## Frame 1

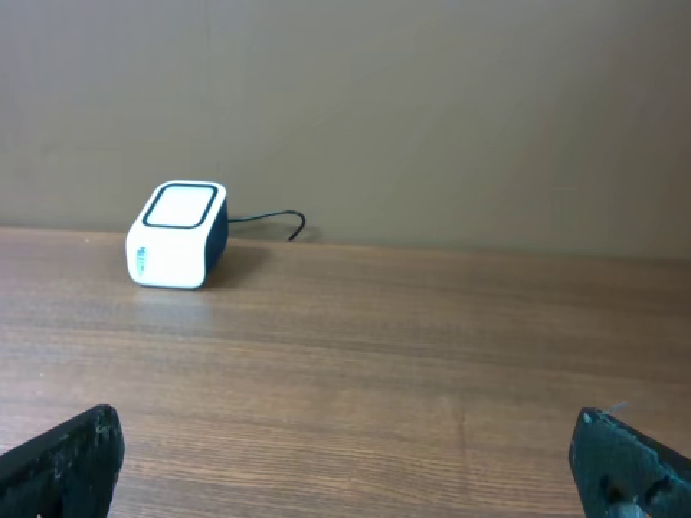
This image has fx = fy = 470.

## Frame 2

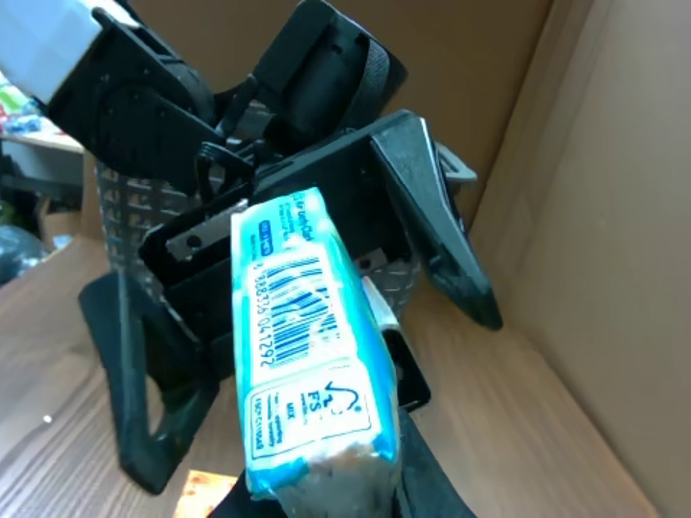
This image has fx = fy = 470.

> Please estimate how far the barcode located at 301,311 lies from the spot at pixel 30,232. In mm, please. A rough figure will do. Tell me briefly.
I'd say 2454 mm.
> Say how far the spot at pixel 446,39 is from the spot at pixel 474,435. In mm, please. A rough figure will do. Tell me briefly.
It's about 599 mm.
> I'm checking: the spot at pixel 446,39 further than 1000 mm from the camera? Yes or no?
No
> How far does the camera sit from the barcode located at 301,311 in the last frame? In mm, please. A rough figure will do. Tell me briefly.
I'd say 80 mm.
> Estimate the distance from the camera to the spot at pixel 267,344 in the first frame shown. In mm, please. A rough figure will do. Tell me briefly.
I'd say 430 mm.
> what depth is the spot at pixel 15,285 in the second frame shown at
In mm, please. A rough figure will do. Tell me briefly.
634 mm or so.
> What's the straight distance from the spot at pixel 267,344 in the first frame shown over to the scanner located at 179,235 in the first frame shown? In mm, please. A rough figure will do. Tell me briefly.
Around 166 mm.
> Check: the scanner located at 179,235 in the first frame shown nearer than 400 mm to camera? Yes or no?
No
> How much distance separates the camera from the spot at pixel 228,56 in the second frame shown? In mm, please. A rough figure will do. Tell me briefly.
It's roughly 735 mm from the lens.
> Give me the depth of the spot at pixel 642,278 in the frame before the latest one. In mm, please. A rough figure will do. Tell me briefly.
I'd say 566 mm.
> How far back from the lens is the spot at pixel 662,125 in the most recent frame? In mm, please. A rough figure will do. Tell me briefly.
Estimated at 561 mm.
